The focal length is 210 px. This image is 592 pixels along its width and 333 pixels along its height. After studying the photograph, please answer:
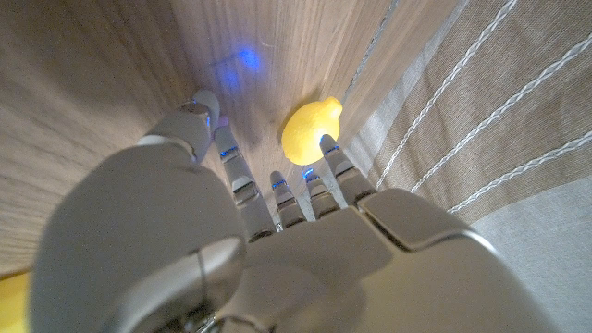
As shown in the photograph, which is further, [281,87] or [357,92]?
[357,92]

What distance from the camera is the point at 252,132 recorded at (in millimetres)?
165

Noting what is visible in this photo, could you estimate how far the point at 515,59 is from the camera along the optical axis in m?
0.341

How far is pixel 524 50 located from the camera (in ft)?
1.077

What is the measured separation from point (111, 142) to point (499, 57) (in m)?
0.535

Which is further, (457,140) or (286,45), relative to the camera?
(457,140)

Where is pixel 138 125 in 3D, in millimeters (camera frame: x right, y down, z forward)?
(-71, -20, 96)

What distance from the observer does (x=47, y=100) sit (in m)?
0.069

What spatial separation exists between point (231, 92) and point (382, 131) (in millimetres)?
591

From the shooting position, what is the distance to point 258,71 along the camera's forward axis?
0.121m

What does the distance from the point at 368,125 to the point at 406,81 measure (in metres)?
0.103

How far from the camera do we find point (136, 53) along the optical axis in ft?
0.247

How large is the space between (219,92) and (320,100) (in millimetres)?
115

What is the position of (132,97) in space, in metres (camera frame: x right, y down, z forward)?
(-0.066, -0.028, 0.086)

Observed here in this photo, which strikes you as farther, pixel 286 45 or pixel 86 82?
pixel 286 45

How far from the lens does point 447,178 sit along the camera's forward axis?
0.540 metres

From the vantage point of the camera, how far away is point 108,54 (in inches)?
2.76

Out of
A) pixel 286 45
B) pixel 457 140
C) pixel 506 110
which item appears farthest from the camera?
pixel 457 140

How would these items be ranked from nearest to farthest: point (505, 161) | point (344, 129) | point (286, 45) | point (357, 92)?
point (286, 45) → point (357, 92) → point (344, 129) → point (505, 161)

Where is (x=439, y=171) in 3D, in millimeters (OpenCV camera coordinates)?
(390, 1, 545)

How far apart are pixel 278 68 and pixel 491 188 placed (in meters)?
0.578

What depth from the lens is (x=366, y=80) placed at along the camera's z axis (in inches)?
9.65

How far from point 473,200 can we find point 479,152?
0.130 metres
